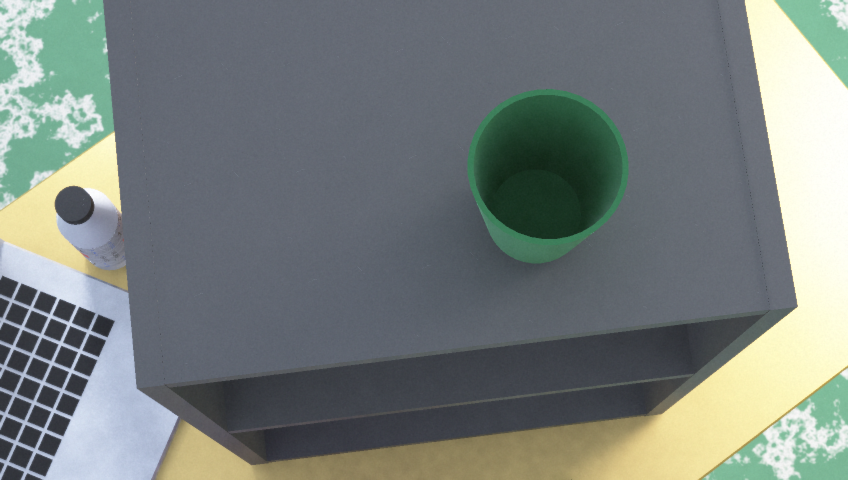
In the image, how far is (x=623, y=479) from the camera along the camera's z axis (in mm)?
1440

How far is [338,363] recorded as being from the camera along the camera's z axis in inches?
35.46

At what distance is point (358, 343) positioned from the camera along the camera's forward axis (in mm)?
900

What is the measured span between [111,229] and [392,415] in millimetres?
293

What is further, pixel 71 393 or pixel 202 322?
pixel 71 393

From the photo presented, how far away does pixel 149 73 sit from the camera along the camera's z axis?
3.064 ft

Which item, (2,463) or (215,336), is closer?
(215,336)

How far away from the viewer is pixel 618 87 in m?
0.930

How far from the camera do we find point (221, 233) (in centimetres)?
91.4

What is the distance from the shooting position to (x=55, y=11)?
252.2cm

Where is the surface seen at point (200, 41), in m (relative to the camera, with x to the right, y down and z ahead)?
(-0.128, -0.114, 0.938)

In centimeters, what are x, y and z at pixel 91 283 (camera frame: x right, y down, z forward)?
(-29.9, 3.9, 146.9)

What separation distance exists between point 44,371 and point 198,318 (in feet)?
1.942

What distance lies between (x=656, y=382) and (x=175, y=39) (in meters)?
0.585

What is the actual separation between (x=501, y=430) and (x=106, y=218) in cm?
38.8

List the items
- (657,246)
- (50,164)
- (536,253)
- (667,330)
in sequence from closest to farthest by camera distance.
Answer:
(536,253) → (657,246) → (667,330) → (50,164)

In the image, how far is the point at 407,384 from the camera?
1.169m
